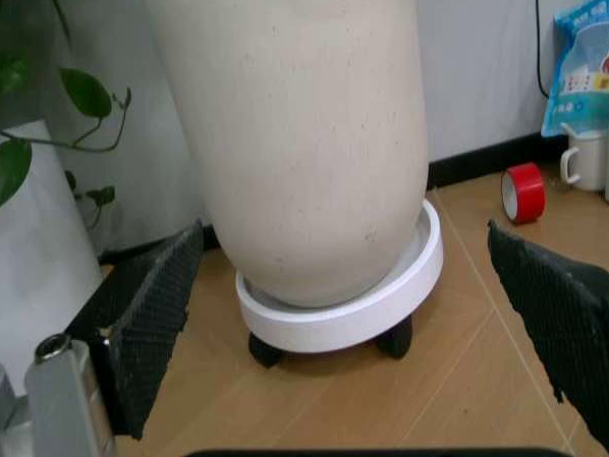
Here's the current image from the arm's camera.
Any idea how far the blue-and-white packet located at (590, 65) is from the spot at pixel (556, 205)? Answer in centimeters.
Approximately 23.3 cm.
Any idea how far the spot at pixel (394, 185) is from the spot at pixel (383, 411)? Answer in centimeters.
Approximately 24.0 cm.
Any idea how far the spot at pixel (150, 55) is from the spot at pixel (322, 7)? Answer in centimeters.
Approximately 75.4 cm.
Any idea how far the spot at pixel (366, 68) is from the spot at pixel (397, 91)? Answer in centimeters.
Approximately 5.6 cm.
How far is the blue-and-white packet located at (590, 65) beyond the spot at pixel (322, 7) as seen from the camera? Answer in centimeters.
32.6 cm behind.
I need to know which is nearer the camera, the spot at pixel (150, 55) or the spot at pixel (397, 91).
The closer one is the spot at pixel (397, 91).
